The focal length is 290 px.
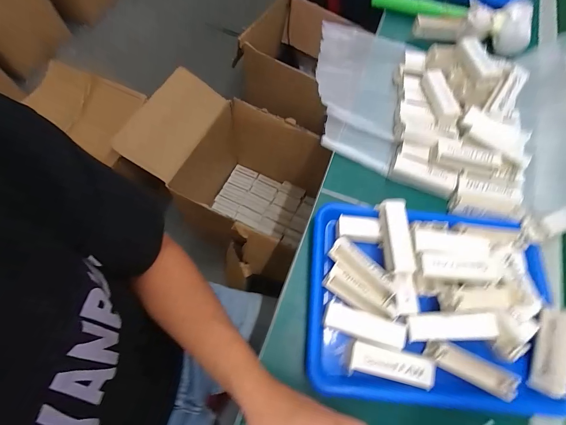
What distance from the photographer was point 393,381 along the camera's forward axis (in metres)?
0.359

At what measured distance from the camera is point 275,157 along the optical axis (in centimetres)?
111.1

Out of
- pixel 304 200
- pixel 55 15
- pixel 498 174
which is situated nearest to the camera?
pixel 498 174

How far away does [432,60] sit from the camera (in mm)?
532

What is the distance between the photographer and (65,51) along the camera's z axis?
1.420 m

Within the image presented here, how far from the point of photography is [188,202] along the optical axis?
769mm

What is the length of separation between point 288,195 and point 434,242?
33.22 inches

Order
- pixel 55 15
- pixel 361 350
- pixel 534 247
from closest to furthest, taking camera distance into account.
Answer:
1. pixel 361 350
2. pixel 534 247
3. pixel 55 15

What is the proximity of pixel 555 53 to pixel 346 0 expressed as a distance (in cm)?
114.2

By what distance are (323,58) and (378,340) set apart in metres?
0.517

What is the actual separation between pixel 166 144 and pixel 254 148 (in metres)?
0.319

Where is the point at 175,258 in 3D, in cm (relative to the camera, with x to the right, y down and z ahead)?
(-13.8, 5.9, 37.0)

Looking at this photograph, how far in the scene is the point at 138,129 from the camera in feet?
3.344

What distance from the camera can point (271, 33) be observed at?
1276 millimetres

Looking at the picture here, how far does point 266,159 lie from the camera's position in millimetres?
1141

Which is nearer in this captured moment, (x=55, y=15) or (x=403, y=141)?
(x=403, y=141)

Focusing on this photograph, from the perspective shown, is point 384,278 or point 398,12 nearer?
point 384,278

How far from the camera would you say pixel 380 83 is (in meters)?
0.577

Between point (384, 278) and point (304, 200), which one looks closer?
point (384, 278)

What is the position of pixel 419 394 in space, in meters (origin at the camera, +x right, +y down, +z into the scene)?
(0.166, 0.221, 0.351)

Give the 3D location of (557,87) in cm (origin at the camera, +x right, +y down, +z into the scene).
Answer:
(50.2, -22.8, 52.7)

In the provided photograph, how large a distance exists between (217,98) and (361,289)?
78.9 cm

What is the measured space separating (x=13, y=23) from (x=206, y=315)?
5.897 feet
